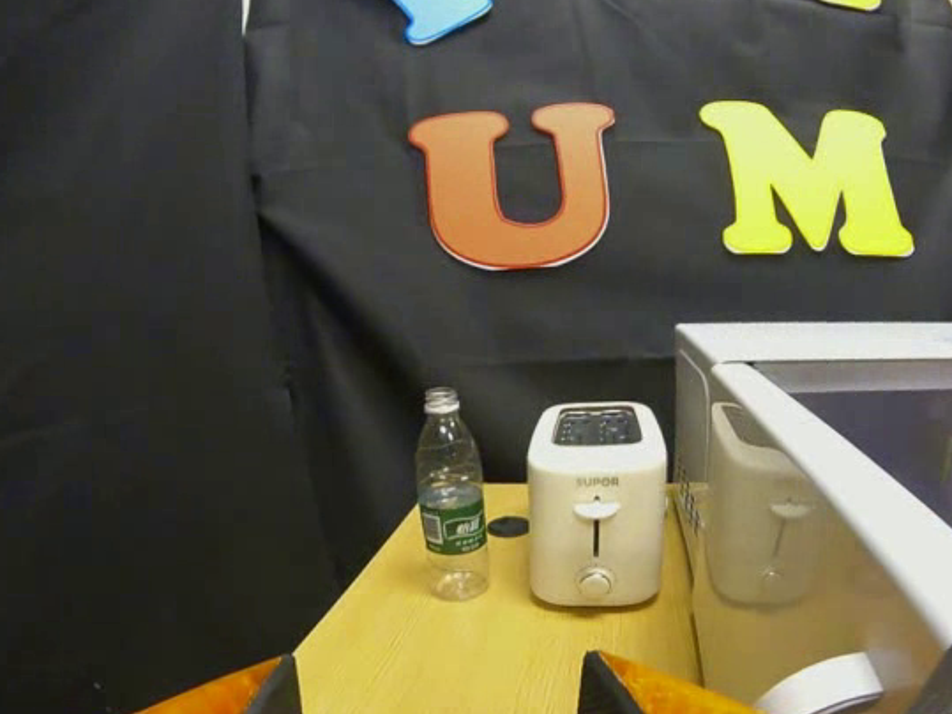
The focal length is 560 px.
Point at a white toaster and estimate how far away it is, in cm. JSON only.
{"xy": [596, 442], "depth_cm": 47.6}
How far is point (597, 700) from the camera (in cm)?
12.2
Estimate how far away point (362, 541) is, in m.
0.94
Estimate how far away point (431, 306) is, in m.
0.81
